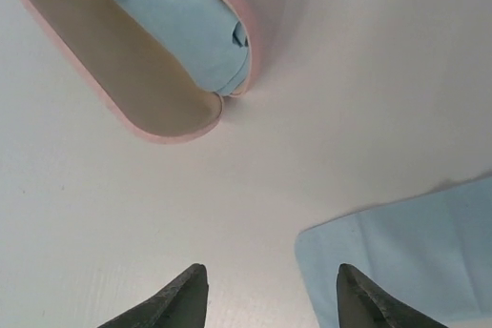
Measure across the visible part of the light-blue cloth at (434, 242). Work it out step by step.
Real size ≈ 6.7 cm
Opposite edges: (422, 195), (455, 319)
Apparent size = √((455 - 422)² + (319 - 195)²) = 128 px
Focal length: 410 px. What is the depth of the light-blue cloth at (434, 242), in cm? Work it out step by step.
Depth = focal length × real size / apparent size = 410 × 6.7 / 128 = 21.5 cm
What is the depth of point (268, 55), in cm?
23.9
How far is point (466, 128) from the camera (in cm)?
20.7
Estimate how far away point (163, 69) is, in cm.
24.0
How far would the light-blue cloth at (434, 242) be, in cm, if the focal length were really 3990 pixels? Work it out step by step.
Depth = focal length × real size / apparent size = 3990 × 6.7 / 128 = 208.9 cm
